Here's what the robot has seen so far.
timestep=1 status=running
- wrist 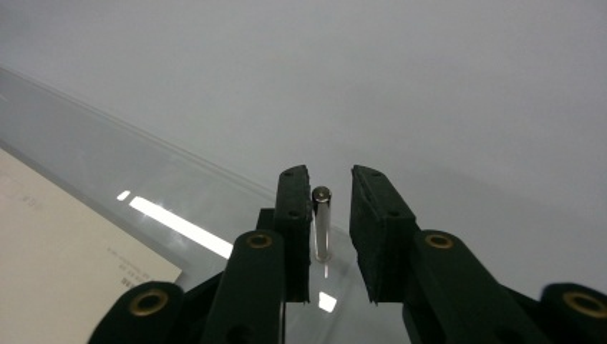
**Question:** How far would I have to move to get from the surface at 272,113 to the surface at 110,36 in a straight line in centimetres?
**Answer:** approximately 14.7 centimeters

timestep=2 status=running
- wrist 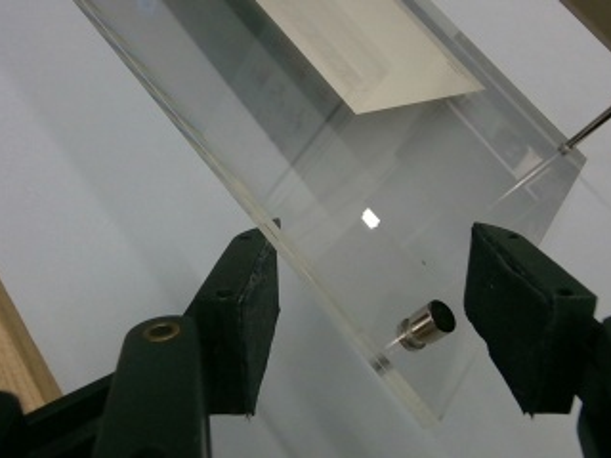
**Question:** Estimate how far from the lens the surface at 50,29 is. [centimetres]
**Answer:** approximately 16.9 centimeters

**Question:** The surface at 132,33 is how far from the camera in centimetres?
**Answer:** approximately 18.4 centimeters

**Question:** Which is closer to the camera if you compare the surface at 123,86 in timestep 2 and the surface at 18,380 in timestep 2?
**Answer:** the surface at 18,380 in timestep 2

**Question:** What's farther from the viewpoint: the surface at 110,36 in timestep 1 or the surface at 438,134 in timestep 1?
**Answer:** the surface at 110,36 in timestep 1

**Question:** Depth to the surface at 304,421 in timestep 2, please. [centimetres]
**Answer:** approximately 14.1 centimeters

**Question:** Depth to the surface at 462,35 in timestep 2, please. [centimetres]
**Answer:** approximately 27.6 centimeters

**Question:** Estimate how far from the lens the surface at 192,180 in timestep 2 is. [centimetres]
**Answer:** approximately 16.3 centimeters

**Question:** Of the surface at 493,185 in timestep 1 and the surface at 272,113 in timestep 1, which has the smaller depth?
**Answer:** the surface at 493,185 in timestep 1

